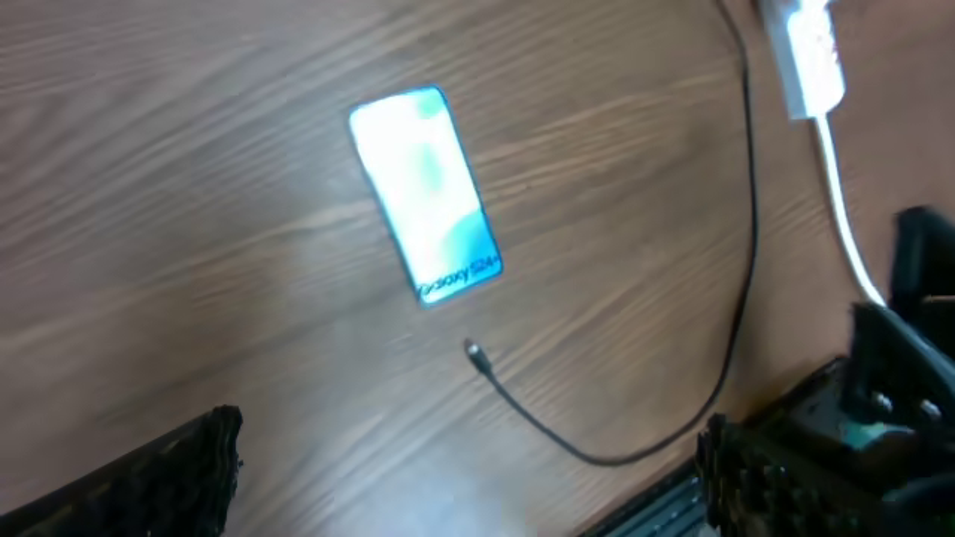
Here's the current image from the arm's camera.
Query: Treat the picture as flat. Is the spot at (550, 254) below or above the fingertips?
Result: Above.
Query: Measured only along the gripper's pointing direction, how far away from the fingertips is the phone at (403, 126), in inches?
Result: 11.6 inches.
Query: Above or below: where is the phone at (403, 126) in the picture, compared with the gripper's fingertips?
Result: Above.
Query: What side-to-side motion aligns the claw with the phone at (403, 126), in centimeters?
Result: 5.5 centimeters to the left.
